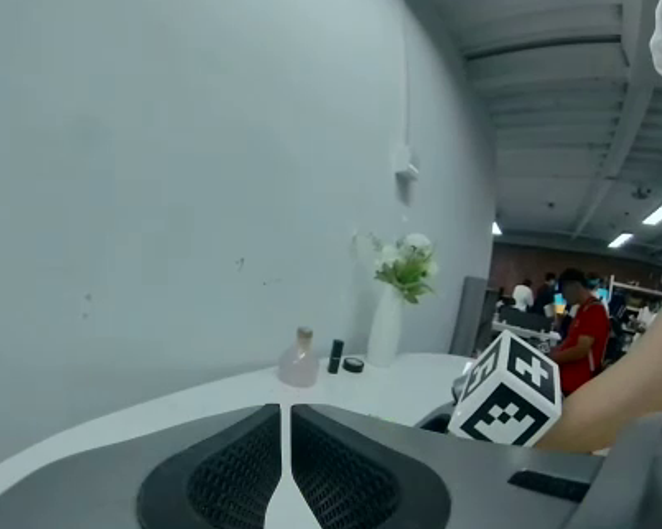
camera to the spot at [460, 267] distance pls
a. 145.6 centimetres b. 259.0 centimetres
a
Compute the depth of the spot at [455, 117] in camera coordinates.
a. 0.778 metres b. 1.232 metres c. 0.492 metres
b
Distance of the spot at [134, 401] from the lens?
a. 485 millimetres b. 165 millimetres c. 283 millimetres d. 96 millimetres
c
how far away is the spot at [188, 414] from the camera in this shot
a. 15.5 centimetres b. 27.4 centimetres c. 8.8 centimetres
b
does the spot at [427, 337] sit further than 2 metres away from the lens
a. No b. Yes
a
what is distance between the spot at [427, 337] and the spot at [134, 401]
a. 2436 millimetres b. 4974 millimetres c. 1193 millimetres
c
